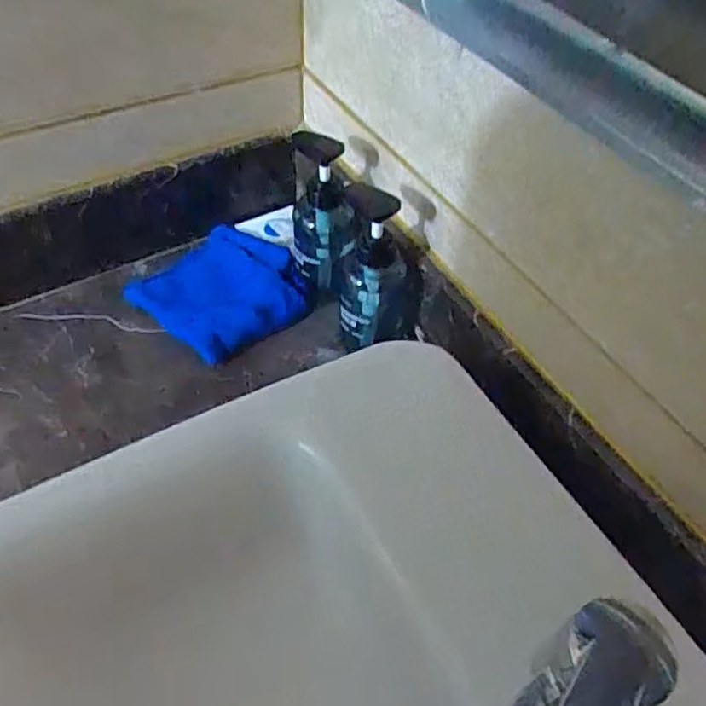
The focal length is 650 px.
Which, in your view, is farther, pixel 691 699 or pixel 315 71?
pixel 315 71

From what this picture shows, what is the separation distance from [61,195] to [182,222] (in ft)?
0.439

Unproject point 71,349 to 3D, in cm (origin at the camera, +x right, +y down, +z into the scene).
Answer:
(-29.1, -0.4, 67.5)

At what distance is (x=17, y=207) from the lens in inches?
25.56

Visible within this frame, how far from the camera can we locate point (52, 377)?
0.645m

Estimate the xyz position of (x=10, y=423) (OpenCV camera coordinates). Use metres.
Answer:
(-0.321, 0.066, 0.611)

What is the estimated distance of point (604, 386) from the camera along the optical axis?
1.536 ft

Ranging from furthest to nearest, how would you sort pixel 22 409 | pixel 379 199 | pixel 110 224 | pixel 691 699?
pixel 110 224 → pixel 22 409 → pixel 379 199 → pixel 691 699

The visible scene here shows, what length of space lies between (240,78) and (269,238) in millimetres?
178

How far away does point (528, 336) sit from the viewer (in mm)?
512

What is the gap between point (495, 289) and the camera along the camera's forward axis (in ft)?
1.768

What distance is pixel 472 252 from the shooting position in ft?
1.819

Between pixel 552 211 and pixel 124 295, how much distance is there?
0.450 metres

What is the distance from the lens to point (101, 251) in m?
0.729

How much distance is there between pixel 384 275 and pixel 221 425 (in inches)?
8.24

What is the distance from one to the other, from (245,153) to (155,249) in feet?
0.500

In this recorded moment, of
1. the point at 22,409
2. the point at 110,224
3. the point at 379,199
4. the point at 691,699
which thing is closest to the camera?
the point at 691,699

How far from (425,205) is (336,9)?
0.221 m

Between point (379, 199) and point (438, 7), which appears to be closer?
point (438, 7)

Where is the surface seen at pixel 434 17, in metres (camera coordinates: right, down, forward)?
(0.057, -0.234, 0.456)

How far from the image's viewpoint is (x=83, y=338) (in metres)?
0.686

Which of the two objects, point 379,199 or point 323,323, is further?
point 323,323

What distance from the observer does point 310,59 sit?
70.6cm
